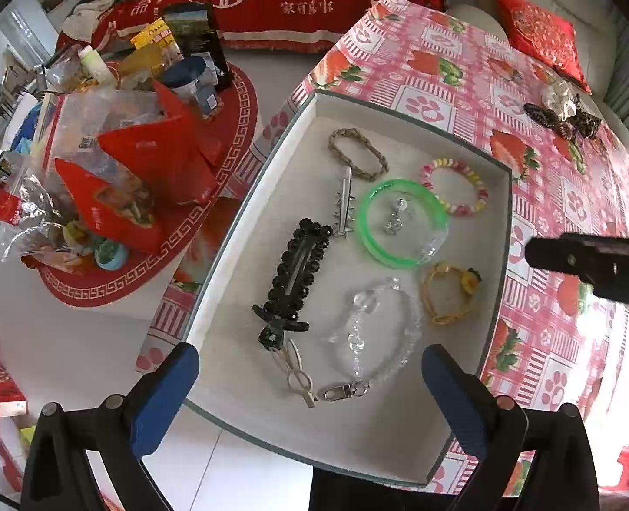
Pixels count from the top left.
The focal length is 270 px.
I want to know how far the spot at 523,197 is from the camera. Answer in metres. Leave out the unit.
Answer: 0.233
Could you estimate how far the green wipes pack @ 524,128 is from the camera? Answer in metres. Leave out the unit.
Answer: green wipes pack not visible
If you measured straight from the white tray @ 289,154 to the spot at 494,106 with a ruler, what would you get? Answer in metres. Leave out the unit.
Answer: 0.305
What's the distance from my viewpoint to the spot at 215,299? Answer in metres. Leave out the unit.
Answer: 0.197
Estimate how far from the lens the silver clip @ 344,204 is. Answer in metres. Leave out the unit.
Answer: 0.219
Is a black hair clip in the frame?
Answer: yes
